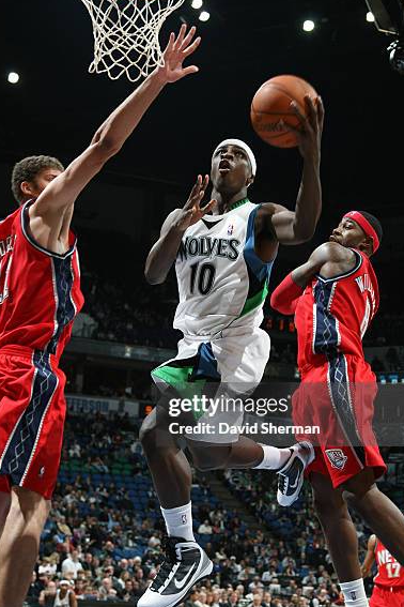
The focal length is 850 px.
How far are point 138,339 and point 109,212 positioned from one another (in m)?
4.07

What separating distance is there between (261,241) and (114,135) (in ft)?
3.88

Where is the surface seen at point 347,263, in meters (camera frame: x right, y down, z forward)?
(0.87, -0.23, 5.02)

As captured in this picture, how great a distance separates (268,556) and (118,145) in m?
16.0

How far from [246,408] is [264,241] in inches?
42.5

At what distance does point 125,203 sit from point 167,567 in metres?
22.6

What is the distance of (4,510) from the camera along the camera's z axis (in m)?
3.53

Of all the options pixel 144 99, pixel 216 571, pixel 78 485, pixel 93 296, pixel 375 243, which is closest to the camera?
pixel 144 99

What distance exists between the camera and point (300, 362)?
499 centimetres

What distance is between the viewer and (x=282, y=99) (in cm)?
430

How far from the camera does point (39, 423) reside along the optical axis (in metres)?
3.55

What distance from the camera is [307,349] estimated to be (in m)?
4.93

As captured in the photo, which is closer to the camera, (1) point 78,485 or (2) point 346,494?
(2) point 346,494

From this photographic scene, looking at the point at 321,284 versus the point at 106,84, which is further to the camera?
the point at 106,84

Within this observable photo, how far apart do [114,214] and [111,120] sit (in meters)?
22.5

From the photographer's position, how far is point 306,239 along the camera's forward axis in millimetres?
4041

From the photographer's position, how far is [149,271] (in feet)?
14.9

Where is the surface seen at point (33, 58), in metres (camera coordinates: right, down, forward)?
(-3.80, -5.52, 19.14)

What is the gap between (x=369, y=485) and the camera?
437 cm

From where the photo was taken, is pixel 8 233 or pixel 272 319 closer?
pixel 8 233

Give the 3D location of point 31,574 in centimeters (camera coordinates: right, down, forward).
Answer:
(-68, 108, 337)

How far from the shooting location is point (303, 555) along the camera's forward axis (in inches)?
731

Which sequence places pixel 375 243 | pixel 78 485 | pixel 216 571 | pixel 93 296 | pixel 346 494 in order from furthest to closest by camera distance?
pixel 93 296
pixel 78 485
pixel 216 571
pixel 375 243
pixel 346 494
